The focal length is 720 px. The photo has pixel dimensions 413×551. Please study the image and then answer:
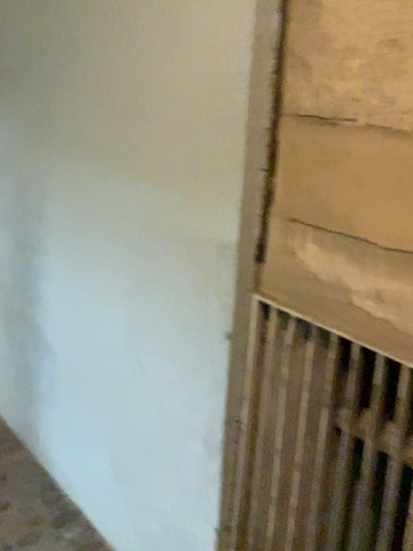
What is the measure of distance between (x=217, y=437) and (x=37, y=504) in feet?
3.22

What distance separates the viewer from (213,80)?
4.70 ft

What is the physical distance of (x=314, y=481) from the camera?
1445 millimetres

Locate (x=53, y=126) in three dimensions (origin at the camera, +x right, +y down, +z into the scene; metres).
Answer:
(-0.48, -0.46, 2.22)

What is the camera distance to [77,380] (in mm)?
2279

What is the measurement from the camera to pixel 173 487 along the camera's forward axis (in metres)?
1.80

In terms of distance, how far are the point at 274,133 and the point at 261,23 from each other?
209mm

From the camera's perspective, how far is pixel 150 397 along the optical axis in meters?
1.85

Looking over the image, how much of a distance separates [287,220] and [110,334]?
81cm

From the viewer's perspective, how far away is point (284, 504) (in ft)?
4.99

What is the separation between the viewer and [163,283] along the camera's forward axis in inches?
67.6

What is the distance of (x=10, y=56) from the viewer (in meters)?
2.54

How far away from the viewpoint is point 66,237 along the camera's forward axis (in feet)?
7.28

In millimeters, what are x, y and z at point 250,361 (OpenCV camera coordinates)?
(91, 175, 1490)

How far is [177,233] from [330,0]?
2.08 feet

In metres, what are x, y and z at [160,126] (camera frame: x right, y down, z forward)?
(-0.11, -0.34, 1.64)

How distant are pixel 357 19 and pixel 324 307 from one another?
515 millimetres
